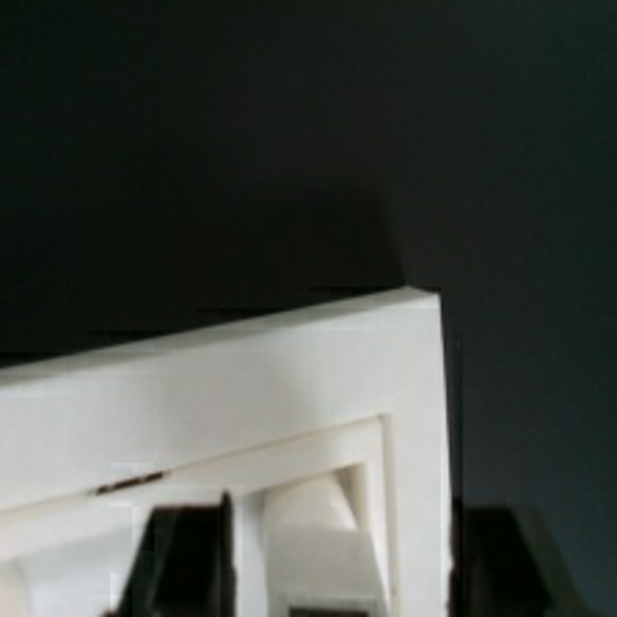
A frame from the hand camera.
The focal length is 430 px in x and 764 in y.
[request] Are the camera and the point at <128, 384> separated by more than 90 mm? Answer yes or no.
[reply] Yes.
[request] Out of the point at <48, 315> and the point at <89, 436>, which one is the farther away?
[reply] The point at <48, 315>.
[request] What's the camera depth reading for the point at <464, 436>, in millimeters?
[reply] 180 mm.
[request] Seen from the camera, which is farther off, the point at <64, 337> or the point at <588, 235>?
[reply] The point at <588, 235>.
[request] From the camera's point of view, is the point at <119, 70> more than 360 mm away? Answer yes or no.
[reply] No.
